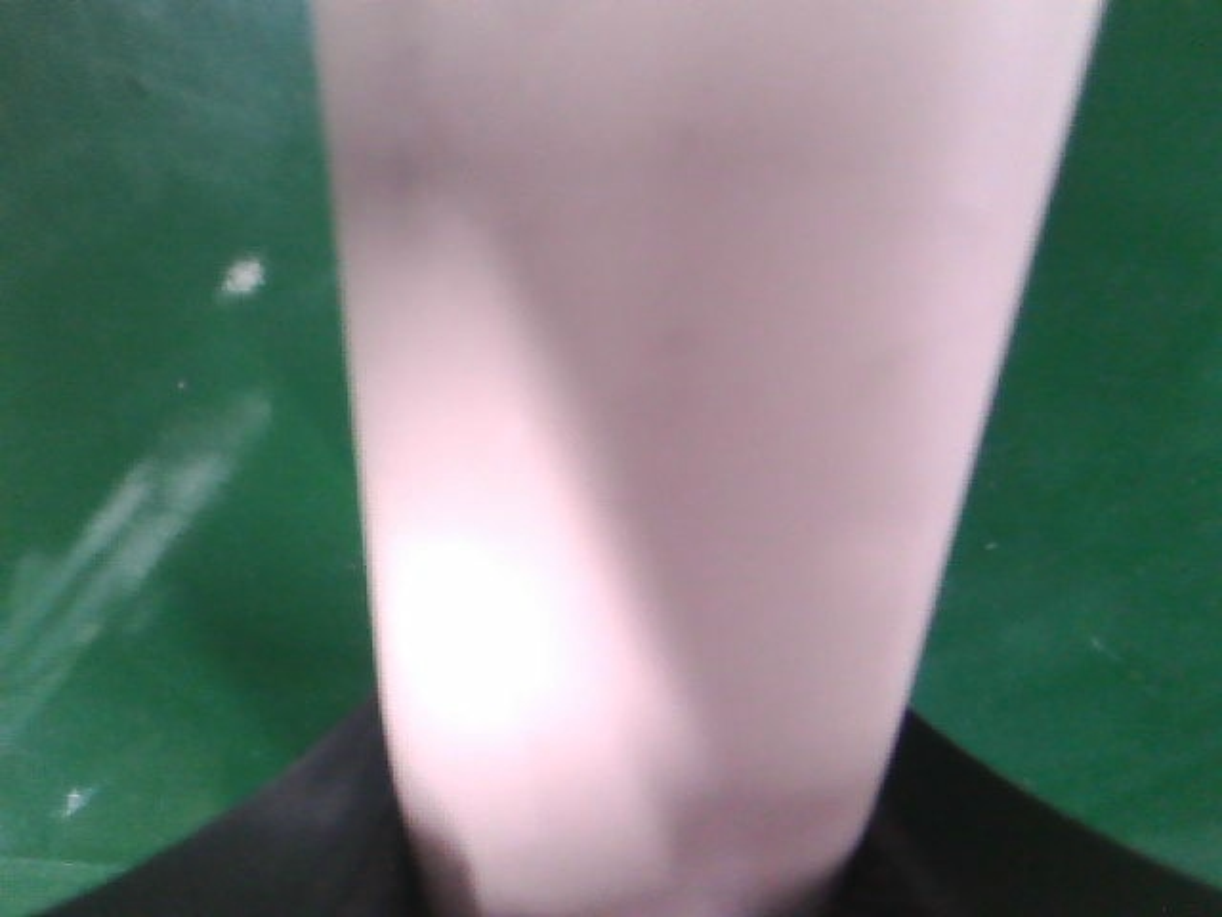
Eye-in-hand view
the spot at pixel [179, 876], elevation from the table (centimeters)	7
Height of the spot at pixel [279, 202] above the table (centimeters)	0
